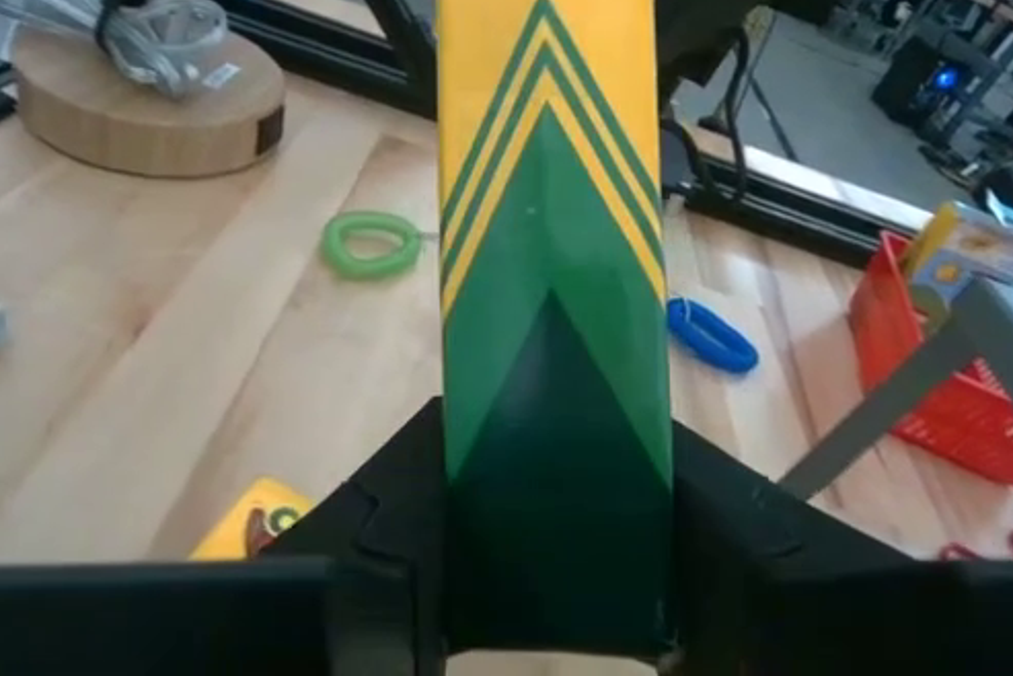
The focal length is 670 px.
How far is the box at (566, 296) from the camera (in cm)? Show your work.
Actual span ~ 2.5 cm
Edges: (440, 299), (664, 295)
Apparent span = sqrt((664 - 440)**2 + (299 - 295)**2) = 224 px
Distance from the camera = focal length * actual span / apparent span = 670 * 2.5 / 224 = 7.5 cm
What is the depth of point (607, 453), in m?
0.075
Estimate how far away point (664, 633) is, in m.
0.076
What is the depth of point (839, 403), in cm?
38.7
